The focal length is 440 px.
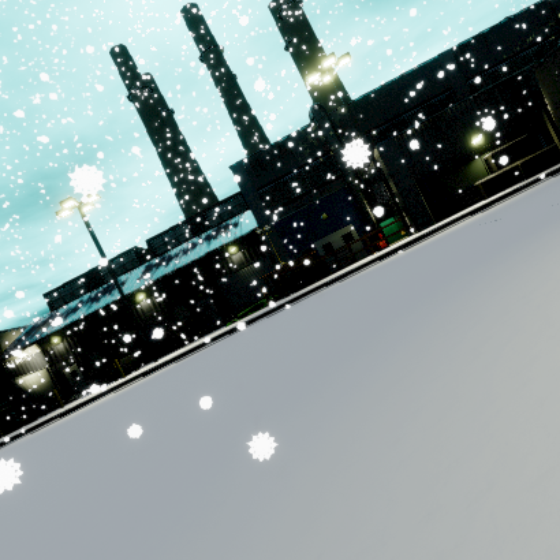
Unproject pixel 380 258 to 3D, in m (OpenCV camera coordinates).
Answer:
(4.24, -0.87, 18.35)

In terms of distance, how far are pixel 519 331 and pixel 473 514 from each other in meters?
1.69

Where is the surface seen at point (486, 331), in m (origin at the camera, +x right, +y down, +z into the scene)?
(1.45, 0.36, 3.04)

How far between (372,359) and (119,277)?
39530mm

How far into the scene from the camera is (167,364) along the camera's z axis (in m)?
19.5

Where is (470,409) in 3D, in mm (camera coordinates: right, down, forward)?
(901, 612, 2046)

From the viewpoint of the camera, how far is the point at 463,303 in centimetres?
410

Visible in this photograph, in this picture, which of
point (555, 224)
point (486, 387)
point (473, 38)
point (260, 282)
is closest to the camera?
point (486, 387)

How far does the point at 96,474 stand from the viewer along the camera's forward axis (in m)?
4.63

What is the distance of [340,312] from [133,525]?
589 centimetres

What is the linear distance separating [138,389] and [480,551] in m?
14.1

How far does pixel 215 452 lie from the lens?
336 cm

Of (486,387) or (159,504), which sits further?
(159,504)

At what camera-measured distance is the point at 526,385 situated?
2004 mm

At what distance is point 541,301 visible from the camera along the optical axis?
122 inches

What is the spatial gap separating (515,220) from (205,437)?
26.0ft

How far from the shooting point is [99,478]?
4391 millimetres

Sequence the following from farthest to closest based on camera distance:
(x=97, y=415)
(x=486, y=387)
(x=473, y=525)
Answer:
(x=97, y=415) → (x=486, y=387) → (x=473, y=525)

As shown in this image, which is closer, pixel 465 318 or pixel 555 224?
pixel 465 318

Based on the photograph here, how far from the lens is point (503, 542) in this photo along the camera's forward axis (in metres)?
1.20

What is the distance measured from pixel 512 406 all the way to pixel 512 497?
619 millimetres

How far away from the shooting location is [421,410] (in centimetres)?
229

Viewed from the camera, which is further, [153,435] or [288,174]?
[288,174]
